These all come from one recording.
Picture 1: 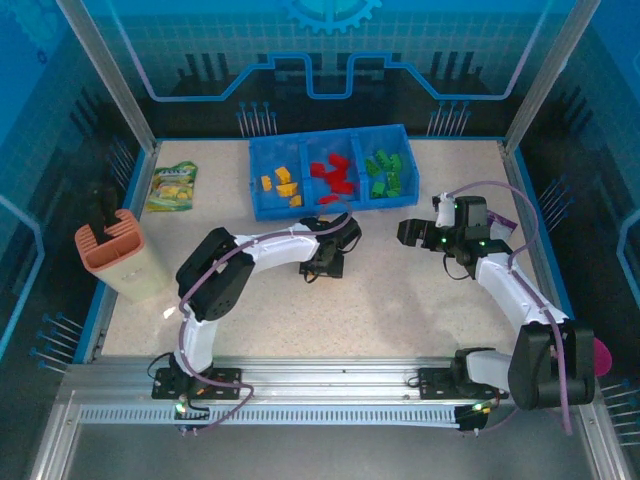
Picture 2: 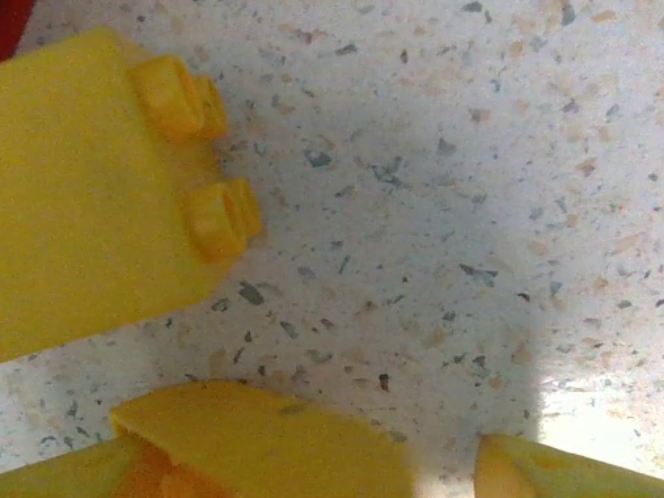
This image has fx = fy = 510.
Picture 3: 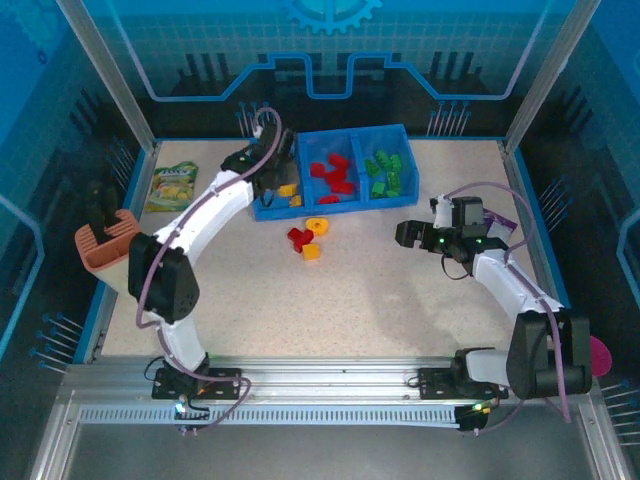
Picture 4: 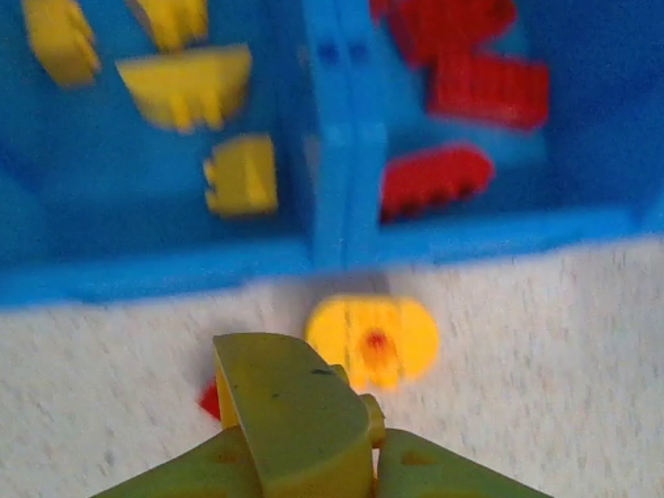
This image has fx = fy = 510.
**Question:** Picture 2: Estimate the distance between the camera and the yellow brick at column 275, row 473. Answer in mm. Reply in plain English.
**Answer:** The yellow brick at column 275, row 473 has a depth from the camera of 73 mm.

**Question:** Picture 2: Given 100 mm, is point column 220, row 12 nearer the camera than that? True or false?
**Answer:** true

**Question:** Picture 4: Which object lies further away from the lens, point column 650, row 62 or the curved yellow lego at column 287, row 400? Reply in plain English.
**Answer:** Between point column 650, row 62 and the curved yellow lego at column 287, row 400, the one lying at greater depth is point column 650, row 62.

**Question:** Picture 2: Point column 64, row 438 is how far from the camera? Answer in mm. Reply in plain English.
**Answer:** Point column 64, row 438 is at a depth of 96 mm.

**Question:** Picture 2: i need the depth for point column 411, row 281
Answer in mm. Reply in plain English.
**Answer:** Looking through the camera, point column 411, row 281 is about 90 mm away.

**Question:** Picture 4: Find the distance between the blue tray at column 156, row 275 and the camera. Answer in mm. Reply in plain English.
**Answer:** The picture puts the blue tray at column 156, row 275 at a depth of 204 mm.

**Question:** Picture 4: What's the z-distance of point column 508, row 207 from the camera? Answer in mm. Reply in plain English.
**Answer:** Point column 508, row 207 sits 291 mm from the camera.

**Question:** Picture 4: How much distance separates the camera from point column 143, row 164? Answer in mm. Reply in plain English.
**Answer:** The estimated depth of point column 143, row 164 from the camera is 267 mm.

